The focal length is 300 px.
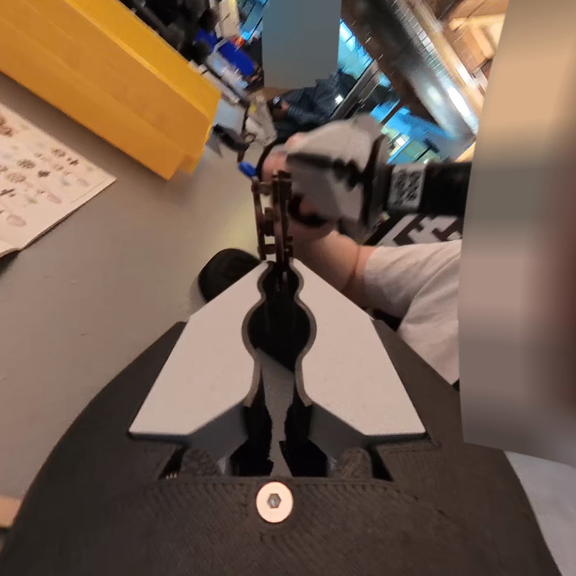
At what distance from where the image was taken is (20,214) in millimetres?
214

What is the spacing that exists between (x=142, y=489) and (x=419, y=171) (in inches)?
11.28

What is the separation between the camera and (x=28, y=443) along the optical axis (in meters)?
0.139

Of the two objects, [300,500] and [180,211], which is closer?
[300,500]

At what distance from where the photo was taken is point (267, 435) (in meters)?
0.235

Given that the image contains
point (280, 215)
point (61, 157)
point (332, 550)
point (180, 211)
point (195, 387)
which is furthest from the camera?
point (180, 211)

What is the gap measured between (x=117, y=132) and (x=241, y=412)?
0.404 metres

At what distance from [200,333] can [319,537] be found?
59 mm

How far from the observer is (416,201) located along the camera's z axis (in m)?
0.269

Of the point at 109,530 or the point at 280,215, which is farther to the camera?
the point at 280,215

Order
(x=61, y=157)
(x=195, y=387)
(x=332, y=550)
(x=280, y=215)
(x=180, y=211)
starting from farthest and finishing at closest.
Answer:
(x=180, y=211)
(x=61, y=157)
(x=280, y=215)
(x=195, y=387)
(x=332, y=550)

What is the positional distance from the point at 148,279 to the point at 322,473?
0.691ft

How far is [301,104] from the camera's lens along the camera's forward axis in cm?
167.5

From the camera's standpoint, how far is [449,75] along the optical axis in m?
4.961

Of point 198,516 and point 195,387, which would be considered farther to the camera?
point 195,387

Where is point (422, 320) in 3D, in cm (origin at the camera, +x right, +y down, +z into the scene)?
(17.6, 4.2, 40.2)

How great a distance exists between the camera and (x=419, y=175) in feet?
0.867

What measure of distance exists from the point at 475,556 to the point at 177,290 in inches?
10.54

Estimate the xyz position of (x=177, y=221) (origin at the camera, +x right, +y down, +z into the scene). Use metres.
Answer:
(-0.129, -0.078, 0.354)

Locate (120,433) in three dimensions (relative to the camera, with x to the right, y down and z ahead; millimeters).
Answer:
(-36, 31, 64)

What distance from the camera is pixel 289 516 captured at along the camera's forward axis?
1.93 inches

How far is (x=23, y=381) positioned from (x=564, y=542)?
37.3 centimetres

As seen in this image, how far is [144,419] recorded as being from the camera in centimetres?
6.7
